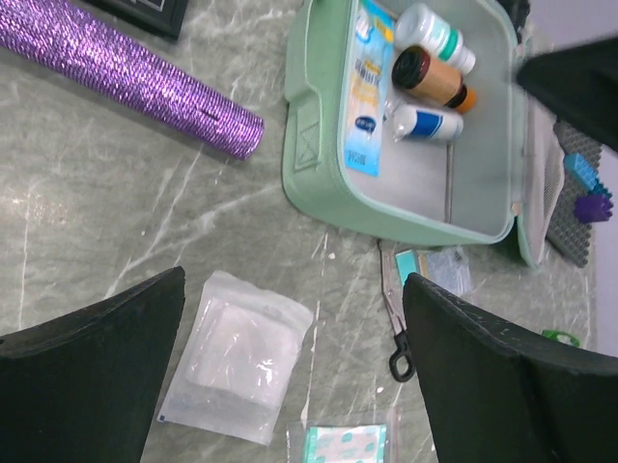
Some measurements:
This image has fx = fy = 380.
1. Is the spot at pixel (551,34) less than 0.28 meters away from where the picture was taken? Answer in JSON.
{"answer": false}
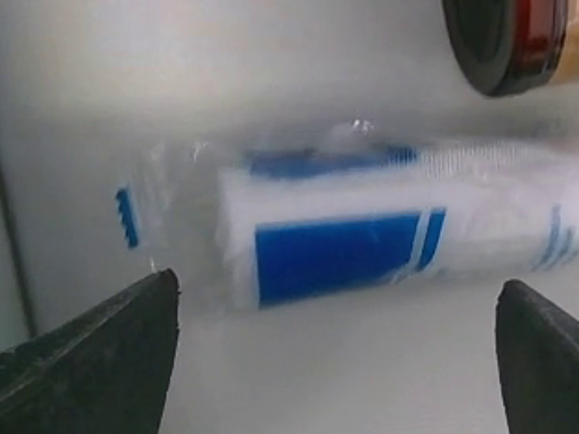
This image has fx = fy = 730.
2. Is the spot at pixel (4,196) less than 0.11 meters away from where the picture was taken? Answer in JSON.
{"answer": false}
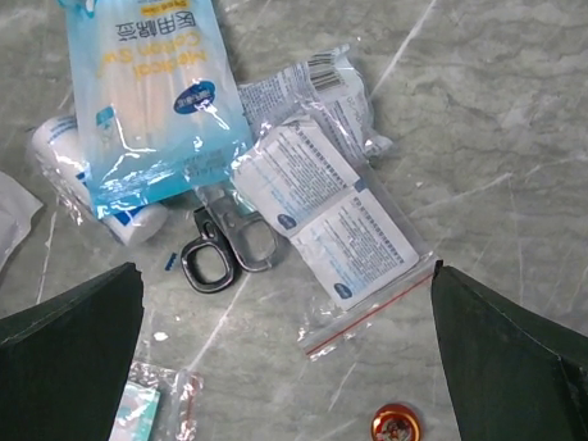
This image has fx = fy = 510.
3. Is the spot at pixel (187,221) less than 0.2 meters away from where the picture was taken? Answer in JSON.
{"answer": false}
